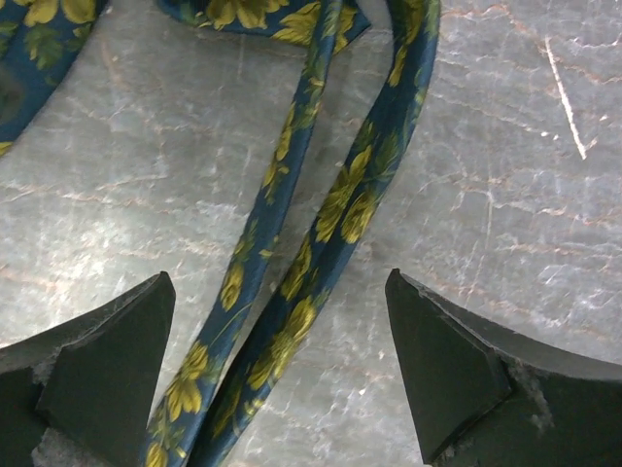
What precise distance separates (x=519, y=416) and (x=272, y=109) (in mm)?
182

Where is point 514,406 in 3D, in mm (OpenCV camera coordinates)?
(33, 28, 70)

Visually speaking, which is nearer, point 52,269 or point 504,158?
point 52,269

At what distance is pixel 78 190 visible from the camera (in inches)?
8.17

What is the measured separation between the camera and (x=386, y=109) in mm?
211

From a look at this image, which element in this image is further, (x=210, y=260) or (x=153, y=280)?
(x=210, y=260)

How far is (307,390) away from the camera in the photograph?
0.237 m

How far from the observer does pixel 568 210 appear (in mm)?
245

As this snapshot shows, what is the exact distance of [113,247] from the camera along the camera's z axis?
0.213 m

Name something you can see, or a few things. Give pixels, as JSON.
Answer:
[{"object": "tie", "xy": [330, 219]}]

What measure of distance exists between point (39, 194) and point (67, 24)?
8.3 centimetres

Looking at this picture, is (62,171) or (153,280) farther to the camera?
(62,171)

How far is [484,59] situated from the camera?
0.228 m

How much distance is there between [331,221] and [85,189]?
0.419 ft

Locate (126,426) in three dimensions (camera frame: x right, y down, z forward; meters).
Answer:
(-0.046, 0.048, 0.101)

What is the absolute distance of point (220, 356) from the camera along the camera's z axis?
0.642ft

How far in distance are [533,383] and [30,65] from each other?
0.727 feet

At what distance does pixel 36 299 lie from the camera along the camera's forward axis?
0.692 ft
